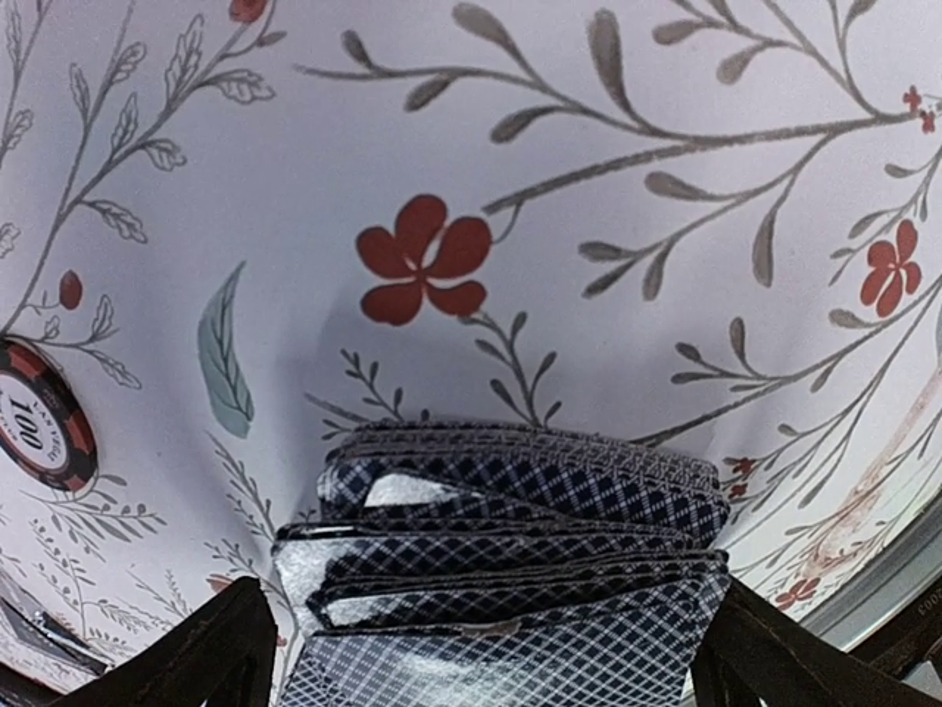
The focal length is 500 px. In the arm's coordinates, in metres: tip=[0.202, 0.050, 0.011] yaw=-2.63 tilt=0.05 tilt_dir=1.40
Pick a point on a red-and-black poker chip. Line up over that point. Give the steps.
Red-and-black poker chip: pixel (47, 435)
Spot straight below the gripper: (480, 584)
Gap right in the picture: about -0.094 m
Gap up in the picture: about 0.038 m
Picture right, in the arm's axes = (cos(yaw), sin(yaw)) = (cos(-2.63), sin(-2.63)) = (-0.872, -0.490)
Picture up, in the arm's axes = (-sin(yaw), cos(yaw)) = (0.490, -0.872)
Move = gap right * picture right + gap up * picture up = -0.094 * (-0.872, -0.490) + 0.038 * (0.490, -0.872) = (0.101, 0.013) m
Goal = tip + move = (0.202, 0.050) + (0.101, 0.013) = (0.303, 0.063) m
Length of the move = sqrt(0.101^2 + 0.013^2) = 0.102 m
Lined up before the move (within 0.02 m)? 0.102 >= 0.02, so no
